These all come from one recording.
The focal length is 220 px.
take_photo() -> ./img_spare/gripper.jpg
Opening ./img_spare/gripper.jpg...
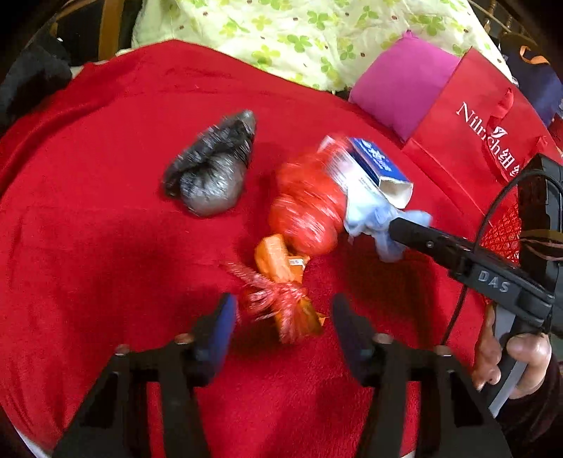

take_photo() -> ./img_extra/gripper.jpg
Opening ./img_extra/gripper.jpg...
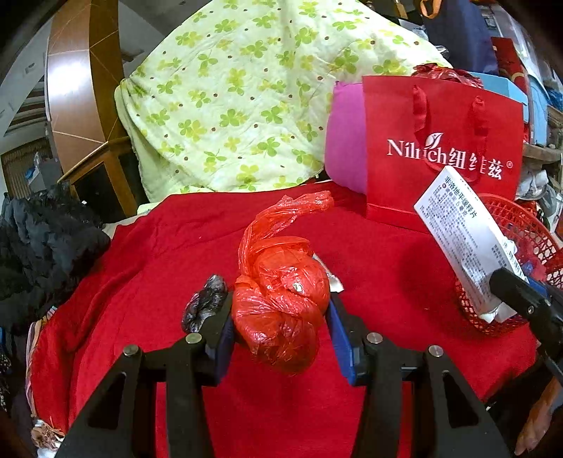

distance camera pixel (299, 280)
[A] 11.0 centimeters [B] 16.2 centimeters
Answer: A
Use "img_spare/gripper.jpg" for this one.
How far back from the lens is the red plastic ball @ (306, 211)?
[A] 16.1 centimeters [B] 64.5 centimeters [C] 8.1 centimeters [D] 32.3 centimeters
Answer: A
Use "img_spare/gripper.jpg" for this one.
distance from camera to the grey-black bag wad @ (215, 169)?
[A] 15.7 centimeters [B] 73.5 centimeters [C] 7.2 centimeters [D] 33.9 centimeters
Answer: A
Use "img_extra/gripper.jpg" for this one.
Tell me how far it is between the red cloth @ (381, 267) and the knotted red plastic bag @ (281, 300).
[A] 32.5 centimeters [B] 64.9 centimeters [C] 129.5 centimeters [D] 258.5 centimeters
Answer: A
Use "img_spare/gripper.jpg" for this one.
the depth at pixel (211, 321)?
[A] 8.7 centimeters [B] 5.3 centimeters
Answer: A
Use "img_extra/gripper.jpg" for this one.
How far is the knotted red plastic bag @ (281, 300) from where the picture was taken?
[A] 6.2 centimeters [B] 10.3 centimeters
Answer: B
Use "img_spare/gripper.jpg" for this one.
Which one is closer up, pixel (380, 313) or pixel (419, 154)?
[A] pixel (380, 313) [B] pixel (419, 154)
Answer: A
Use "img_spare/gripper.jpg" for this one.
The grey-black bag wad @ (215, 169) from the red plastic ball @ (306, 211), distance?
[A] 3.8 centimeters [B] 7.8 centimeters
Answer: B
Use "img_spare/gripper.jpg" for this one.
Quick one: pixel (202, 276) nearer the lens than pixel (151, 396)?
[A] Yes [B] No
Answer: B
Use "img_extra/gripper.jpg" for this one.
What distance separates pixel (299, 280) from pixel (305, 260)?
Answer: 1.4 centimeters
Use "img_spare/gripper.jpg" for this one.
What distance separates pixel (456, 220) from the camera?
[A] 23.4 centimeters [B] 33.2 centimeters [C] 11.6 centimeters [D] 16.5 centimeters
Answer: B
